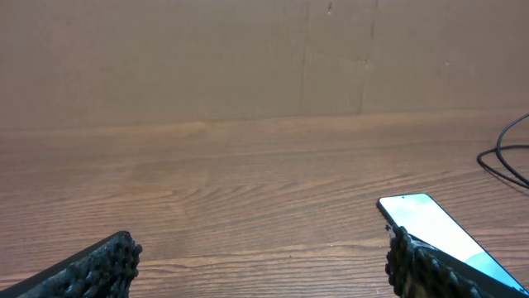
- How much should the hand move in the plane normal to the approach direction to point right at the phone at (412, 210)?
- right by 18.9 cm; down by 14.9 cm
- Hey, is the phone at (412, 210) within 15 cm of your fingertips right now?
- no
